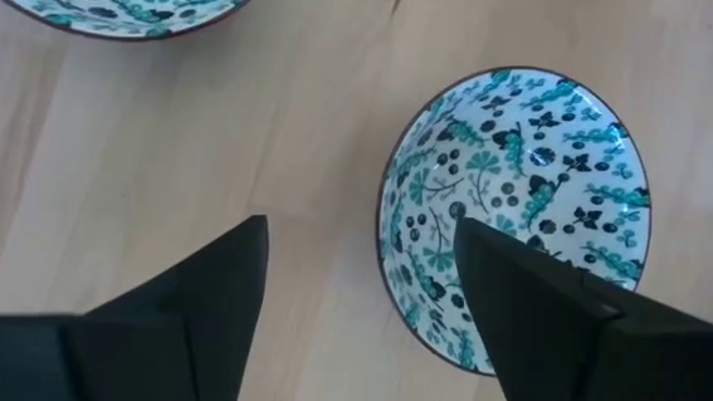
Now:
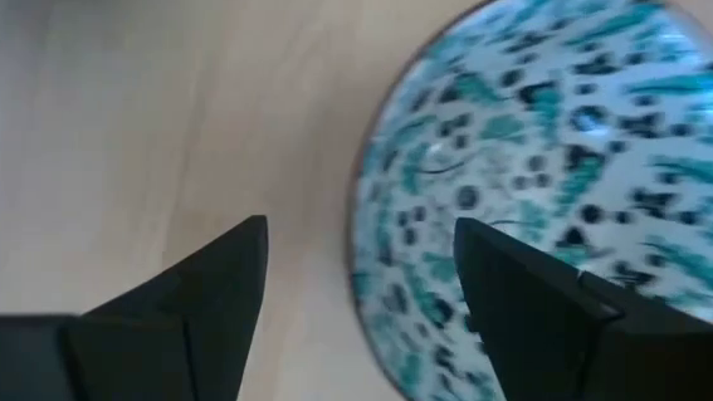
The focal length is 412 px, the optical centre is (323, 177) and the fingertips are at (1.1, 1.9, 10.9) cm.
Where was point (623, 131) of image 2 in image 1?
[565, 166]
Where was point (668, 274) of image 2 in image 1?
[597, 268]
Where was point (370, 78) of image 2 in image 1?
[391, 115]
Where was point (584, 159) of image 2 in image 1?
[541, 186]
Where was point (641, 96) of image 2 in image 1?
[575, 142]
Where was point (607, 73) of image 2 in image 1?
[550, 125]
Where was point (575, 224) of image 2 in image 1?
[536, 234]
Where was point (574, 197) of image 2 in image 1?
[534, 214]
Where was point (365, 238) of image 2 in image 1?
[386, 230]
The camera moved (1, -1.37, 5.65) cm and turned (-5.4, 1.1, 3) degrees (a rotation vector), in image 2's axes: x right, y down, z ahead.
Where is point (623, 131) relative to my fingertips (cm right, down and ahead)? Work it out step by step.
Match in image 1: (565, 166)
Lens distortion: small
With the camera's turn undone = (565, 166) rotated by (5.4, -1.1, -3) degrees = (555, 115)
Parallax in x = 555 - 623 = -68 px
Pixels from centre = 555 - 323 = 232 px
Depth = (focal length * move right - pixels from centre * move ahead) / parallax = (412 * 1 - 232 * 5.65) / (-68) = (412 - 1310.8) / (-68) = -898.8 / (-68) = 13.2 cm
Right of the camera = (x - centre x) * depth / focal length = (623 - 323) * 13.2 / 412 = 9.6 cm
Down from the camera = (y - centre y) * depth / focal length = (131 - 177) * 13.2 / 412 = -1.5 cm
Offset = (right, down, depth) - fingertips = (9.6, -1.5, 13.2) - (1.1, 1.9, 10.9) = (8.5, -3.4, 2.3) cm
Between the fingers? no
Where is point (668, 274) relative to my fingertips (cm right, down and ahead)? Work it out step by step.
Match in image 1: (597, 268)
Lens distortion: small
With the camera's turn undone = (597, 268) rotated by (5.4, -1.1, -3) degrees = (585, 213)
Parallax in x = 585 - 668 = -83 px
Pixels from centre = 585 - 323 = 262 px
Depth = (focal length * move right - pixels from centre * move ahead) / parallax = (412 * 1 - 262 * 5.65) / (-83) = (412 - 1480.3) / (-83) = -1068.3 / (-83) = 12.9 cm
Right of the camera ≈ 11.0 cm
Down from the camera ≈ 3.1 cm
Offset = (right, down, depth) - fingertips = (11.0, 3.1, 12.9) - (1.1, 1.9, 10.9) = (9.9, 1.2, 2.0) cm
Between the fingers? no
